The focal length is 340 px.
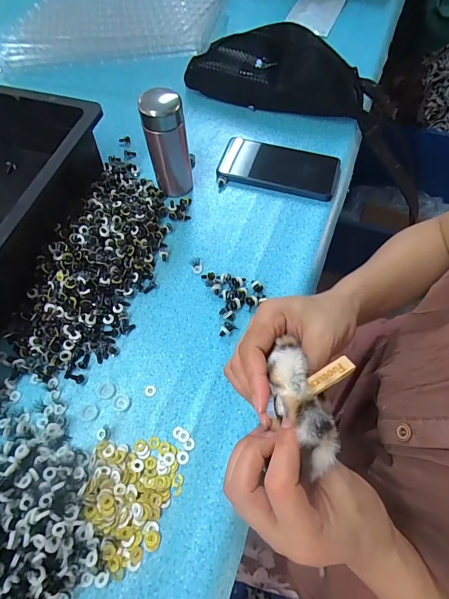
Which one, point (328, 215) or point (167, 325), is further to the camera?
point (328, 215)

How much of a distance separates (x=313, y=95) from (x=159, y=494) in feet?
1.877

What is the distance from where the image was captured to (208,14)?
58.0cm

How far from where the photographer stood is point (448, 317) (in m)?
0.291

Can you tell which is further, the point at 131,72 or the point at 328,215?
the point at 131,72

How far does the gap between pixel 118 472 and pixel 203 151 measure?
0.444m

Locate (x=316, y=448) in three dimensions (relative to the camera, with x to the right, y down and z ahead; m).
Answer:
(0.054, 0.088, 0.200)

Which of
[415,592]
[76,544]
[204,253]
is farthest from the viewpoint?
[204,253]

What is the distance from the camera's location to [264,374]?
231 mm

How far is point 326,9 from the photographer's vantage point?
0.733 metres

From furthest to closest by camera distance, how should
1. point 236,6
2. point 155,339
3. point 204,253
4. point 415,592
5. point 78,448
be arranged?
point 236,6
point 204,253
point 155,339
point 78,448
point 415,592

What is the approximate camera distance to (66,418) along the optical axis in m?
0.345

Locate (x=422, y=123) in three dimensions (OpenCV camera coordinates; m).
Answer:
(0.737, -0.657, 1.254)

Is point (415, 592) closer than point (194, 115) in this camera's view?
Yes

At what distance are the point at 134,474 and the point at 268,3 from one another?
93.8cm

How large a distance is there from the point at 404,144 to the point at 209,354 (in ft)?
4.334

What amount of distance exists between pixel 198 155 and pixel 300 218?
0.187 m

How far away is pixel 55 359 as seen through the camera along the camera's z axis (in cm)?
36.6

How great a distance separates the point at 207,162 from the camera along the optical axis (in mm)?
506

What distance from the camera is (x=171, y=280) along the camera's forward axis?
1.369ft

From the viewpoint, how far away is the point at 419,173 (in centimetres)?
131.1

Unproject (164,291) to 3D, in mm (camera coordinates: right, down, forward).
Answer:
(-73, -10, 411)

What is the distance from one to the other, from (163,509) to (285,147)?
489 millimetres
